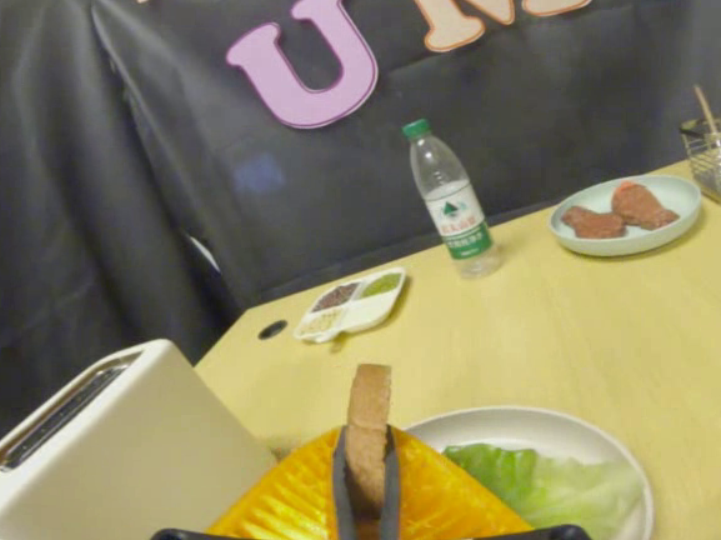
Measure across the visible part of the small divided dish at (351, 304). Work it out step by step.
Real size: about 16.5 cm
Edge pixels: (299, 326), (404, 288)
Size in the image = sqrt((404 - 299)^2 + (326 - 288)^2) = 112 px
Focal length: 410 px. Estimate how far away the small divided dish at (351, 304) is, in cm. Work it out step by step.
Distance = focal length * real size / size in the image = 410 * 16.5 / 112 = 60.4 cm
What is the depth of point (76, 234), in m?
0.734
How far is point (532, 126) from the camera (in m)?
0.729
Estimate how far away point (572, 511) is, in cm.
15.8
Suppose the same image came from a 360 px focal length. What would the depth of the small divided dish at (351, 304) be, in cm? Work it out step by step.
Distance = focal length * real size / size in the image = 360 * 16.5 / 112 = 53.0 cm
